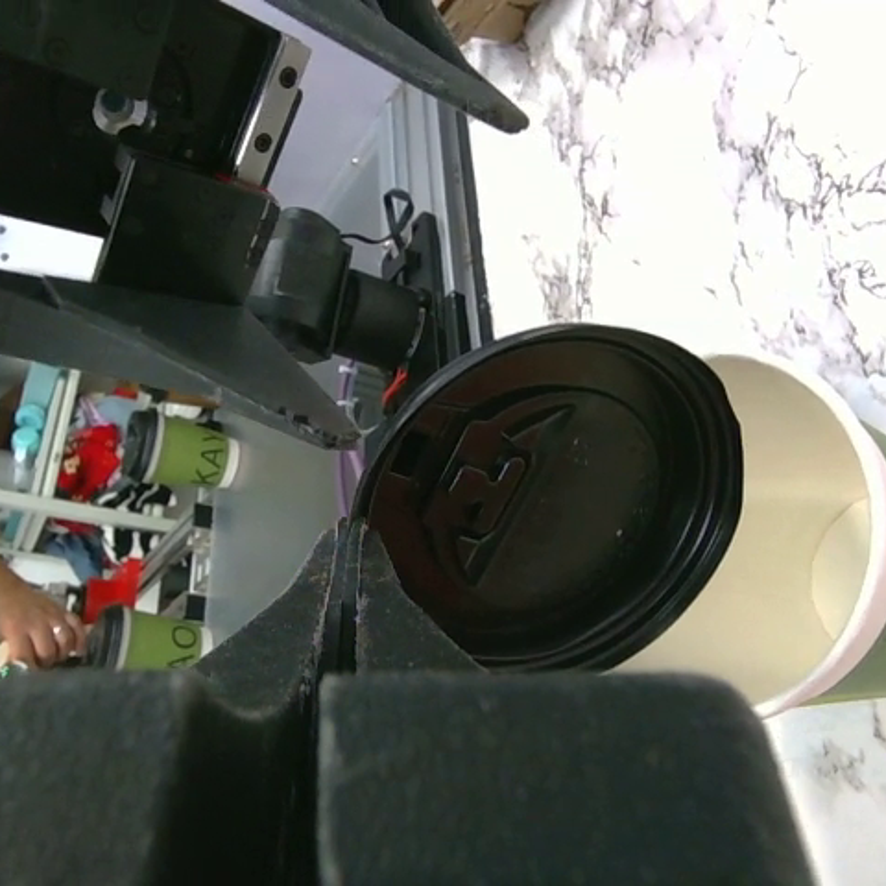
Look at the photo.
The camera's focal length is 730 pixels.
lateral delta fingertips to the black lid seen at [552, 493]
4.5 centimeters to the right.
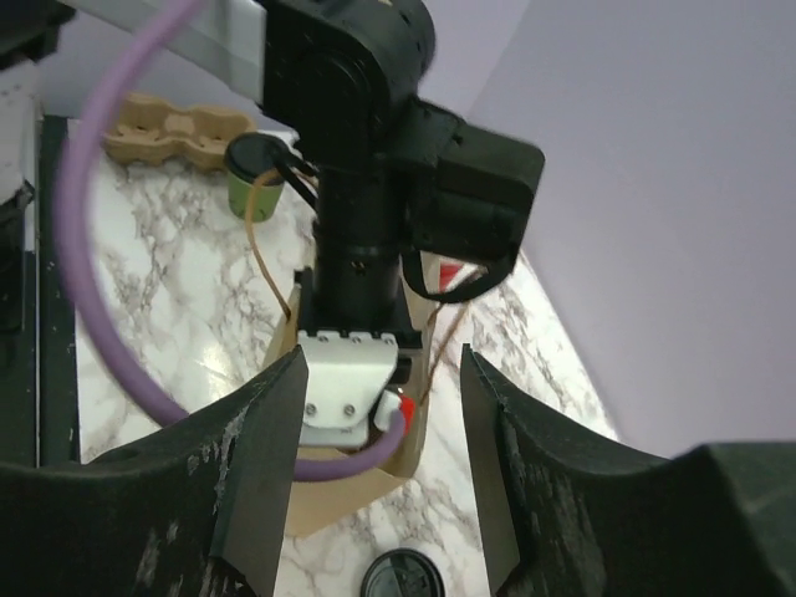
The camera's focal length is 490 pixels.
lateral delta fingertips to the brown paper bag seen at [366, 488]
2.0 centimeters to the left.
